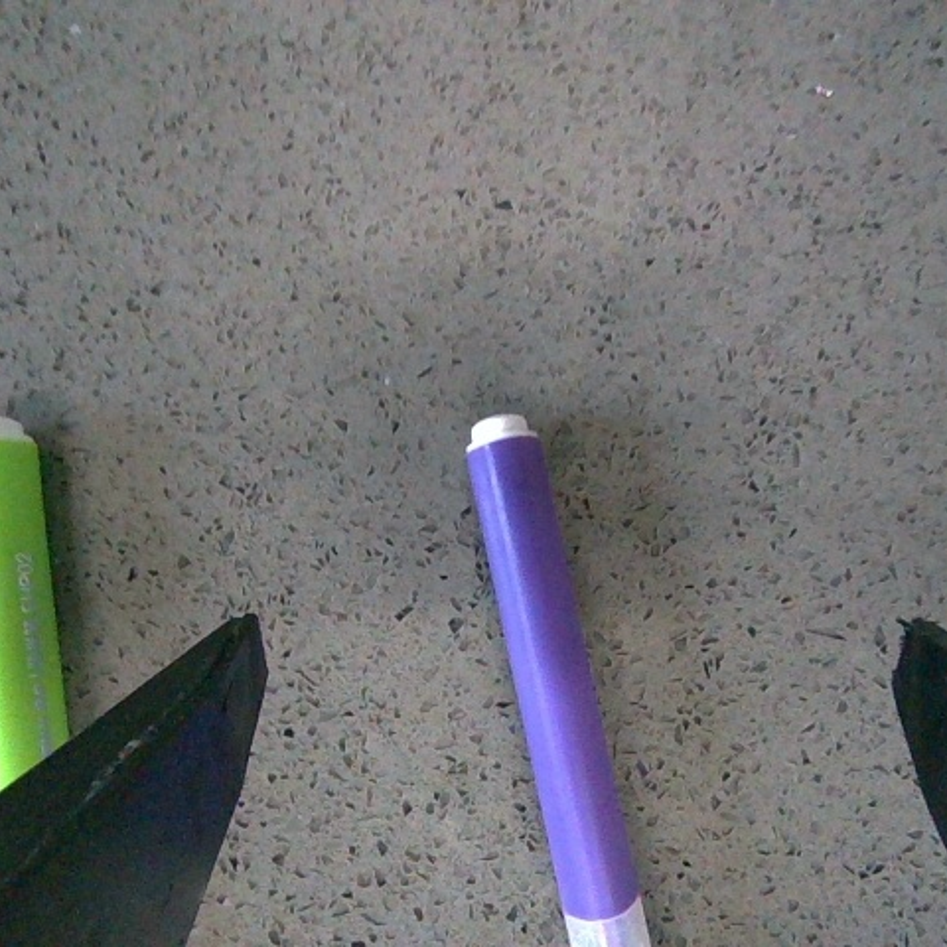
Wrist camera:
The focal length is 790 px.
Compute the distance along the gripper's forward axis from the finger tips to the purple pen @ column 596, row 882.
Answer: The approach-axis offset between the TCP and the purple pen is 0.011m.
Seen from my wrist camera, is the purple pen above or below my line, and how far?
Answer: The gripper-frame vertical offset from the gripper line to the purple pen comes out to 0.066m down.
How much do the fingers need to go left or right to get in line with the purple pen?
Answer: The lateral shift required before the jaws line up with the purple pen is 0.008m right.
